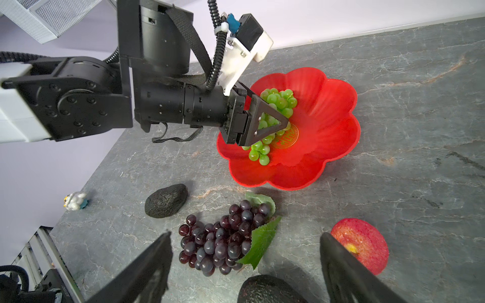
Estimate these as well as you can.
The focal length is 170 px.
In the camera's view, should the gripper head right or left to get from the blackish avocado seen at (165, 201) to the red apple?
right
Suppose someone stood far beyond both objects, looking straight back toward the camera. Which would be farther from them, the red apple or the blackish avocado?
the red apple
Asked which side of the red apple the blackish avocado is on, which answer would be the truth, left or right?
left
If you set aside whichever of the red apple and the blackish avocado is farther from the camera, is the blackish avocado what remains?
no
